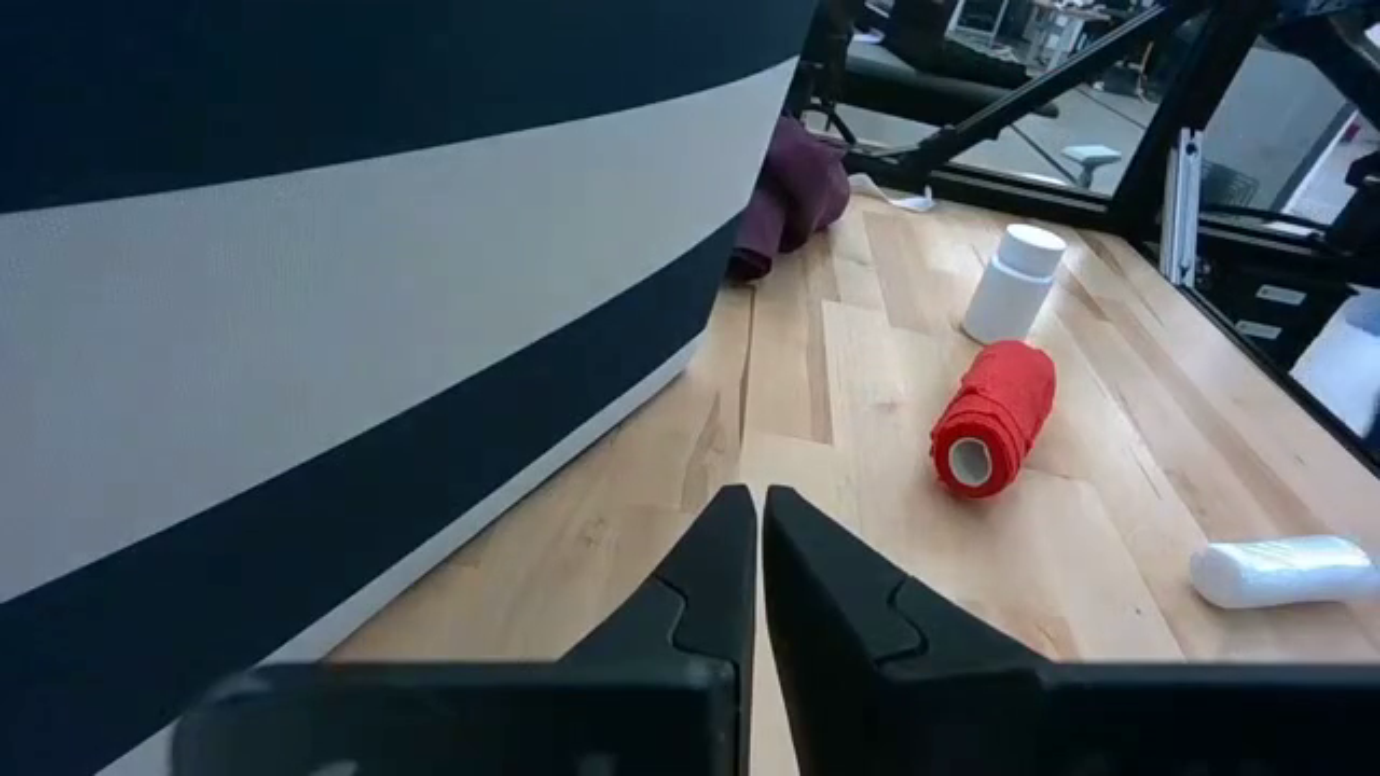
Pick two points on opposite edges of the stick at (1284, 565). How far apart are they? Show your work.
Physical span ≈ 2.6 cm
Edges: (1282, 539), (1287, 601)
Apparent span = √((1287 - 1282)² + (601 - 539)²) = 62 px
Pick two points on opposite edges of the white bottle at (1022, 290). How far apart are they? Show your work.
Physical span ≈ 4.2 cm
Edges: (983, 272), (1045, 301)
Apparent span = √((1045 - 983)² + (301 - 272)²) = 68 px
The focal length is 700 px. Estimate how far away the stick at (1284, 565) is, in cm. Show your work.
Distance = focal length × physical span / apparent span = 700 × 2.6 / 62 = 29.4 cm
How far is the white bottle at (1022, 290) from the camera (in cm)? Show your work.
Distance = focal length × physical span / apparent span = 700 × 4.2 / 68 = 43.2 cm
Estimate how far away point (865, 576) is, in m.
0.07
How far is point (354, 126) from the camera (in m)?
0.11
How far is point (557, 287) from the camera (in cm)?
19.9
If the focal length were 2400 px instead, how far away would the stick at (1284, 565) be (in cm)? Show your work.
Distance = focal length × physical span / apparent span = 2400 × 2.6 / 62 = 100.6 cm
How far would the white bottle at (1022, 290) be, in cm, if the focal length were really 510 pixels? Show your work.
Distance = focal length × physical span / apparent span = 510 × 4.2 / 68 = 31.5 cm
